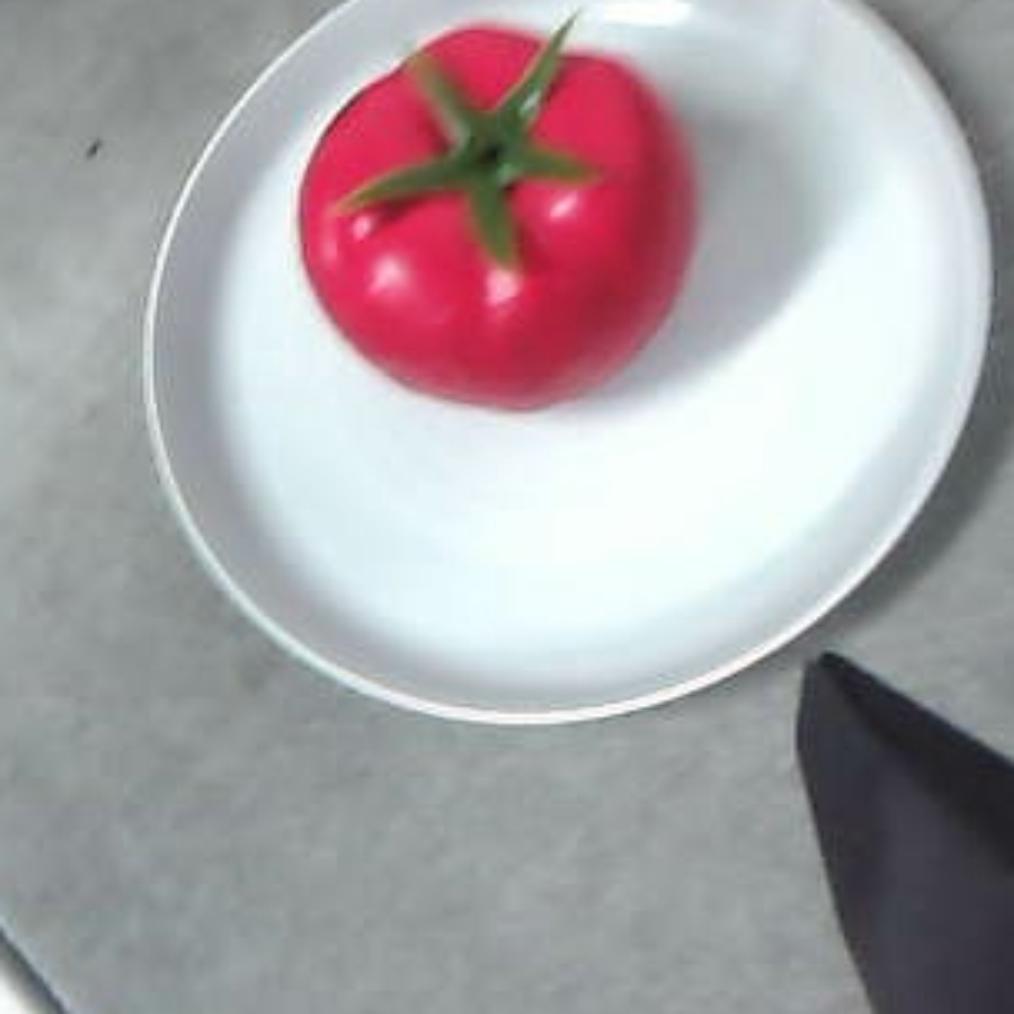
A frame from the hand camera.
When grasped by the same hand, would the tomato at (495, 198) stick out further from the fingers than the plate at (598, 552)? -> No
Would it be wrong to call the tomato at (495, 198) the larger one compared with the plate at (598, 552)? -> Yes
